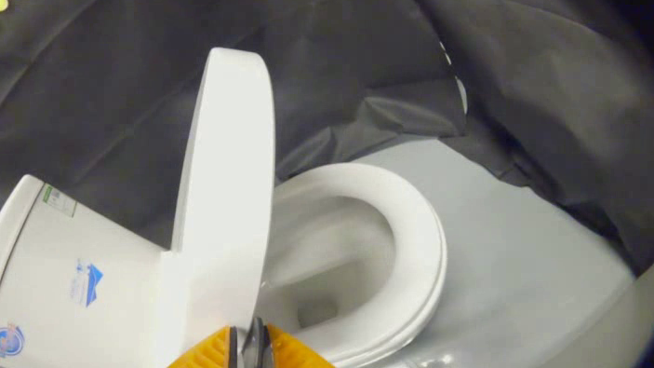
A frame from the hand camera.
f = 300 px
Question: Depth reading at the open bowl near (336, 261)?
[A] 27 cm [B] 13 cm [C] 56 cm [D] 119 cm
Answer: C

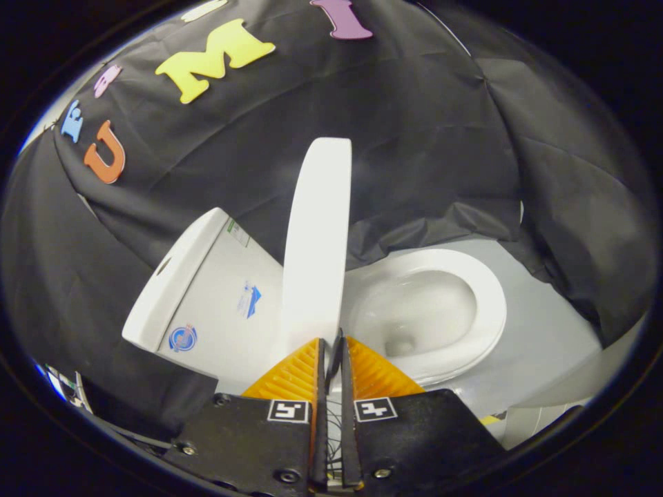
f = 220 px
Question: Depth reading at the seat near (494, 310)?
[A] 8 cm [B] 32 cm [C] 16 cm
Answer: B

